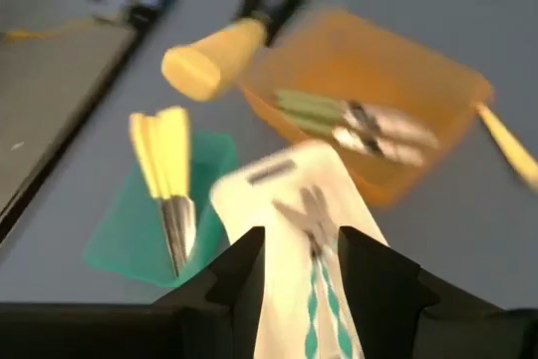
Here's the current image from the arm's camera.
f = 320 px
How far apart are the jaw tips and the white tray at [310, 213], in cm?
~23.3 cm

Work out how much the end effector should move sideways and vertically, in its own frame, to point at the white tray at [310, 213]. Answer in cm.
3.0 cm to the right, then 9.1 cm down

